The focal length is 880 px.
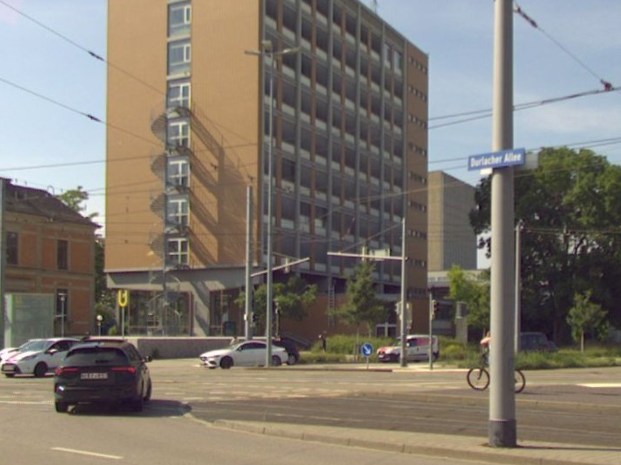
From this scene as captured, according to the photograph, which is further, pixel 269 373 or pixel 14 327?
pixel 14 327

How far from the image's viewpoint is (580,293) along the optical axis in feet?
256

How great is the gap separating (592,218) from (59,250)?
48.1 meters

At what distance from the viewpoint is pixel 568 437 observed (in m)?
14.3

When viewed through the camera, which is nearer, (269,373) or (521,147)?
(521,147)

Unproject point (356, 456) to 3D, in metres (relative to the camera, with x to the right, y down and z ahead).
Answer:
(0.60, 2.84, 11.19)

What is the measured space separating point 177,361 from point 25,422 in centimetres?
4303

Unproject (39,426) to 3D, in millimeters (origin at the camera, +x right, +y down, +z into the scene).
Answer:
(-4923, 3432, 15674)

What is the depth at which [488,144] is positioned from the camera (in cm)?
1175

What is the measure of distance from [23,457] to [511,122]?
7605 mm

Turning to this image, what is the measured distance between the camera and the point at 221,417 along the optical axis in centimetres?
1808

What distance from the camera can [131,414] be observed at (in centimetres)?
1748

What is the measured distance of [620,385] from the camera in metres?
30.7

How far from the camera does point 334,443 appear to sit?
40.7ft

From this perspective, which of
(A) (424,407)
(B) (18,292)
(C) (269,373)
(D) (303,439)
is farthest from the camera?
(B) (18,292)

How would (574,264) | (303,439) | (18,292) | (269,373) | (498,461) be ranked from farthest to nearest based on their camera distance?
1. (574,264)
2. (18,292)
3. (269,373)
4. (303,439)
5. (498,461)

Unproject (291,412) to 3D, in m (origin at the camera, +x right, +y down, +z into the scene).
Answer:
(-0.42, 3.93, 19.34)

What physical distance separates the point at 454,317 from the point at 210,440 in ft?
213

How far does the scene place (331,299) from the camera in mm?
79323

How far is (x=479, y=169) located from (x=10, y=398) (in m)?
16.8

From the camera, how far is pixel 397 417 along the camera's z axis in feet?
59.1

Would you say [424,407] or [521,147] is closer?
[521,147]

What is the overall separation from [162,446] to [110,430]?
9.91 feet
